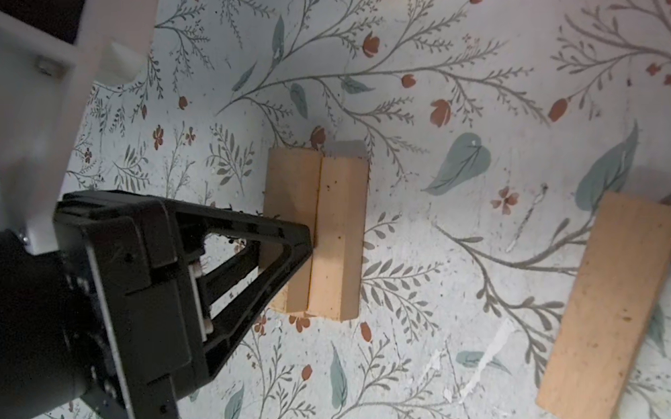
From the look of it, the gripped pale block seen at (x=287, y=192) is 0.228 metres from the camera.
From the look of it, the spot at (x=250, y=15) is 0.306 metres from the camera.
From the look of it, the spot at (x=125, y=151) is 0.414 metres from the camera.
From the look of it, the spot at (x=133, y=173) is 0.403 metres from the camera.
From the look of it, the spot at (x=555, y=416) is 0.145 metres from the camera.
From the look of it, the spot at (x=574, y=173) is 0.160 metres from the camera.
